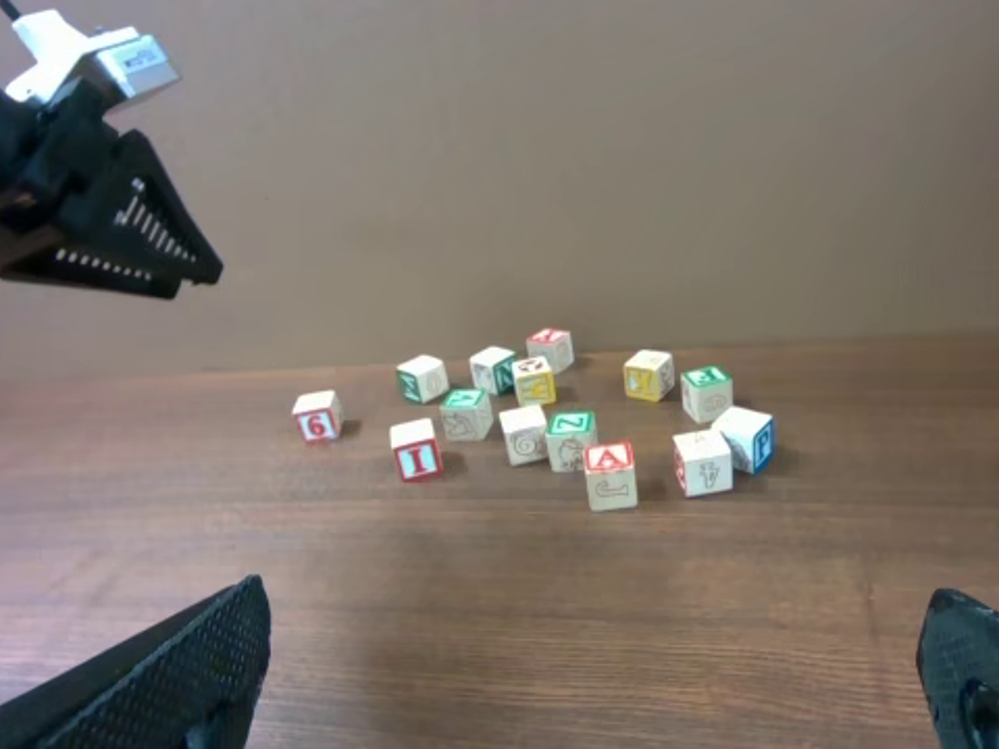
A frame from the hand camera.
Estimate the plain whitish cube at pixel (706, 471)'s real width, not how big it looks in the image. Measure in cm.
Somewhere near 3.4 cm.
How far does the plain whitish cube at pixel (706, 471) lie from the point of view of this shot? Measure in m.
It's about 0.416 m away.
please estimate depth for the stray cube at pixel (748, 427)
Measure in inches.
Estimated at 17.1 in.
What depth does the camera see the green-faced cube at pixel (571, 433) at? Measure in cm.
The depth is 45.7 cm.
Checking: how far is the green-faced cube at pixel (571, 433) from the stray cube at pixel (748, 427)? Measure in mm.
Best guess: 117 mm.
